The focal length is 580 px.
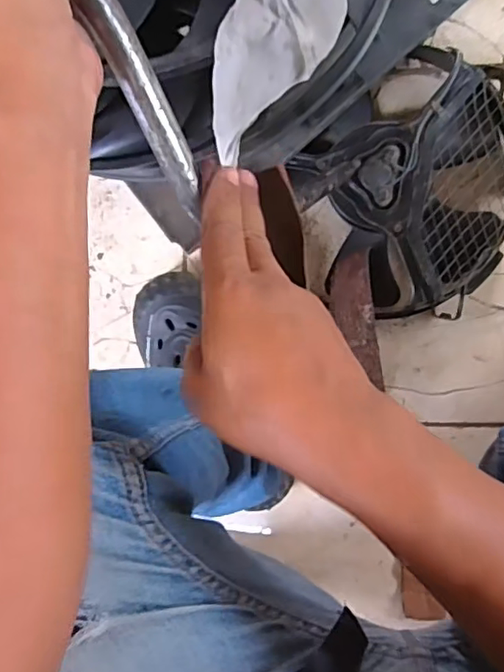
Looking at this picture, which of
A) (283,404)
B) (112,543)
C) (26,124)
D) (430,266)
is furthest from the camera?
(430,266)

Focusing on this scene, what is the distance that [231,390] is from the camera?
25.8 cm

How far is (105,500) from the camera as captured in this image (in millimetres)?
302

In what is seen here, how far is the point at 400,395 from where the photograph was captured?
2.124 ft

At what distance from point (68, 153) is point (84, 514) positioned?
0.137 meters

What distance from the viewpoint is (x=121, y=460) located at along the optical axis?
0.316 metres

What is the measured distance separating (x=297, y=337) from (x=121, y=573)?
0.472 ft

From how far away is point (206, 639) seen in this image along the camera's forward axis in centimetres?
30.2

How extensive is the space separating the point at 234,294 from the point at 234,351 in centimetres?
2.6

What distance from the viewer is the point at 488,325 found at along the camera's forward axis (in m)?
0.621

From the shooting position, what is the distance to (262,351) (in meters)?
0.255

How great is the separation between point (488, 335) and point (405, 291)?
0.361 ft

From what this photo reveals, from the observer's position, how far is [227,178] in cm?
30.7

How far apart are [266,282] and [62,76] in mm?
117

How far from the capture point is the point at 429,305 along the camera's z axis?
58.8 centimetres

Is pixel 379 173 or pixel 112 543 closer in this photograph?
pixel 112 543

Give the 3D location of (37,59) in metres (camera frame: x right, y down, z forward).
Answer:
(-0.073, -0.096, 0.212)

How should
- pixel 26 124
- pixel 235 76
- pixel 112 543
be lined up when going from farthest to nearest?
pixel 235 76, pixel 112 543, pixel 26 124

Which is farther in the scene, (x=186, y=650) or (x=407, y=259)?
(x=407, y=259)

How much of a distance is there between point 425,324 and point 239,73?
1.117 ft

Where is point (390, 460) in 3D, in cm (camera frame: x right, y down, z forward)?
(5.9, 5.3, 23.8)

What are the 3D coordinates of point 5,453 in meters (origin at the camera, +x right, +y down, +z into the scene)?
(-0.083, 0.040, 0.210)
